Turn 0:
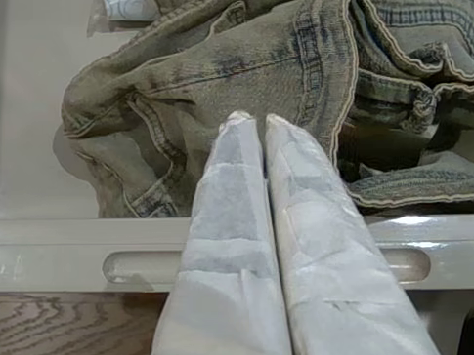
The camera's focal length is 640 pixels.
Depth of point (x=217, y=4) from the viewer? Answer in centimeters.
Its depth is about 39.9 cm.

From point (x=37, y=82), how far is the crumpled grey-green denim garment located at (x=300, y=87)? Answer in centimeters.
~22.7 cm

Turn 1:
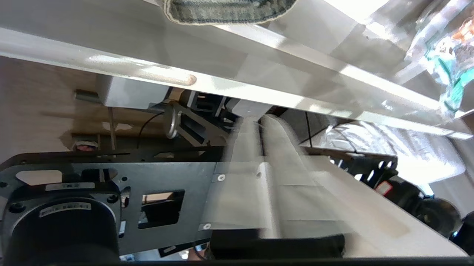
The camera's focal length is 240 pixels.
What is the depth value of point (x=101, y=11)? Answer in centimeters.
Point (x=101, y=11) sits about 14.1 cm away.

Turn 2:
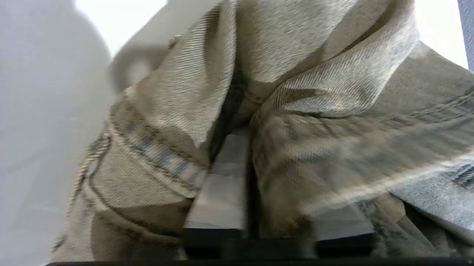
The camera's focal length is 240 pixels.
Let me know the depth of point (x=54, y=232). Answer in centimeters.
Around 23.8 cm.

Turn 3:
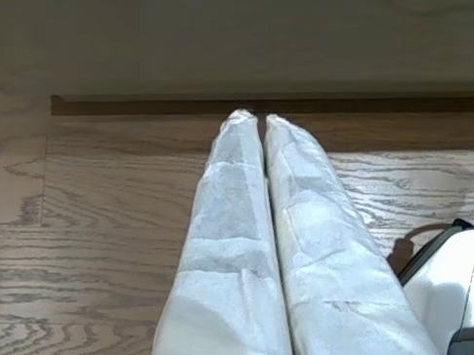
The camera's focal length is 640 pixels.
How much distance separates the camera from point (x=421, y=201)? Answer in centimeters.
About 86.6 cm from the camera.

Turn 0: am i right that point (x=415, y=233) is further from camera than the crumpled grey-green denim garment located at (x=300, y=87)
No.

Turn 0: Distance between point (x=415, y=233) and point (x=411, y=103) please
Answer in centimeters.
roughly 7.6 cm

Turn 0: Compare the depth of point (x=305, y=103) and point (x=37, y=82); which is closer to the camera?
Closer: point (x=305, y=103)

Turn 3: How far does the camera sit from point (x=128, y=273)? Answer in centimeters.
Close to 80.5 cm.

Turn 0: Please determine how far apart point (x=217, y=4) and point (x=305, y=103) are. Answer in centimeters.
I get 13.6 cm.

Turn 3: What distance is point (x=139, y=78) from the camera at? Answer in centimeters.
It's about 71.6 cm away.

